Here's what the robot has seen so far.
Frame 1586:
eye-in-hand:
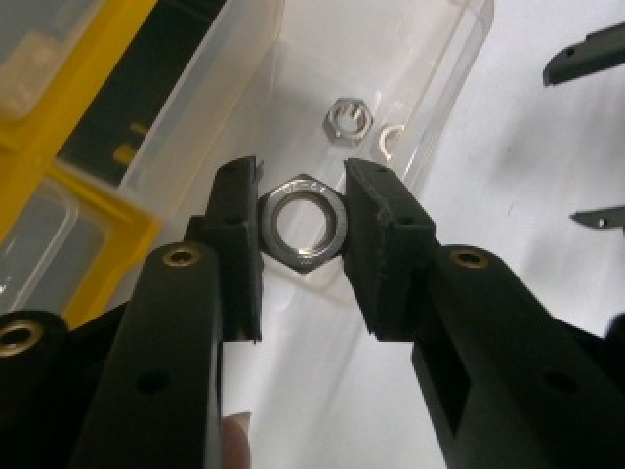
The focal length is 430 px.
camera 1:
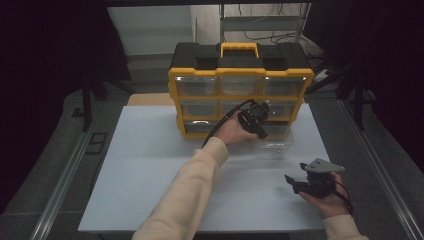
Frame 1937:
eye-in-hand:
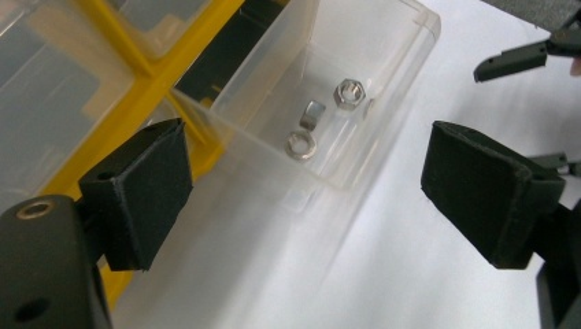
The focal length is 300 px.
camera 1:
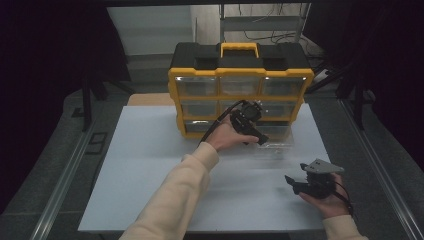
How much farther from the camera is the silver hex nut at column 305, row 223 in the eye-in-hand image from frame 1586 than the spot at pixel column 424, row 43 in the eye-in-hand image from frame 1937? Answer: 6.3 centimetres.
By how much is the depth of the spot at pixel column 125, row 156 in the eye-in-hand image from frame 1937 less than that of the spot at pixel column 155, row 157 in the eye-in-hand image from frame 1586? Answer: 10.6 centimetres.
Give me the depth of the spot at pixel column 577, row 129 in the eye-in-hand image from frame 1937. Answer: 26.7 centimetres.
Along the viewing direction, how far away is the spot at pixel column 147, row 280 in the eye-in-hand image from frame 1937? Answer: 22.0 centimetres.
